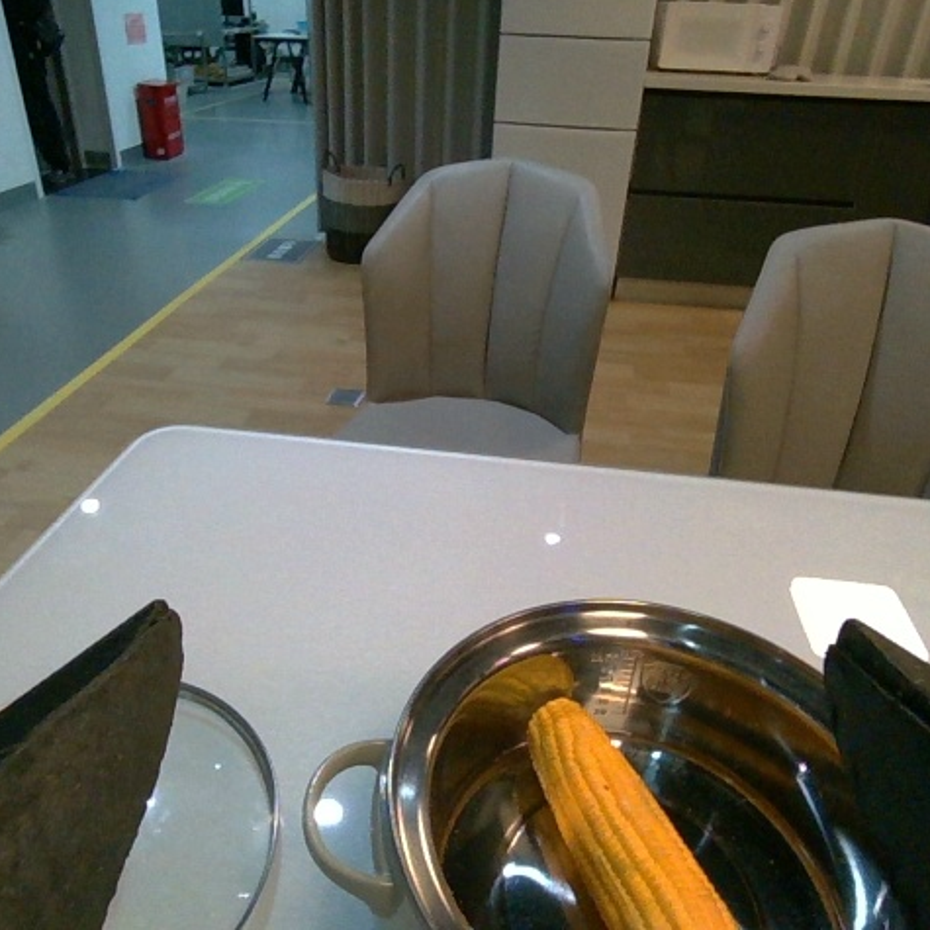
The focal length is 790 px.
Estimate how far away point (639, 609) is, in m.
0.425
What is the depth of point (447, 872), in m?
0.371
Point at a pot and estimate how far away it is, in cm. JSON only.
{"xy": [715, 713], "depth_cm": 41.0}
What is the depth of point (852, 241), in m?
1.144
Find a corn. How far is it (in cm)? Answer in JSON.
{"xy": [647, 882], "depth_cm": 33.1}
